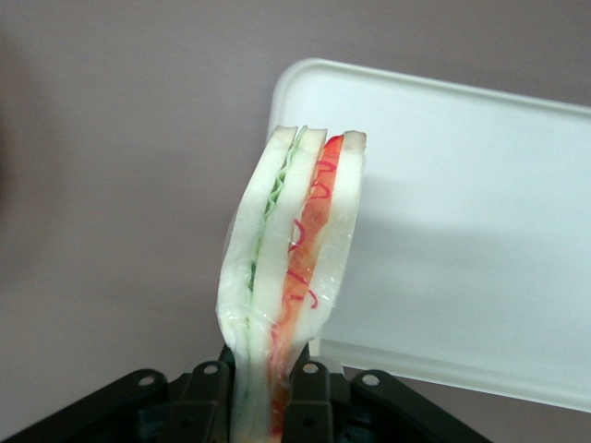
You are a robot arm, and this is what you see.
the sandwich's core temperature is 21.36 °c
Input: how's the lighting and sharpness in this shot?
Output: it's a bit dim and slightly soft, but things are still easy to make out.
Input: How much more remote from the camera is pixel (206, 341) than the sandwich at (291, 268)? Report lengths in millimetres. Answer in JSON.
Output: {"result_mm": 221}
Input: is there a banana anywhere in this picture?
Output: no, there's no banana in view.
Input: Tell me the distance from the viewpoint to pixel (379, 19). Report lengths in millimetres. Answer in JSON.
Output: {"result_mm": 287}
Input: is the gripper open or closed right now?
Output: closed around an item
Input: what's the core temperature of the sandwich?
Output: 21.36 °c
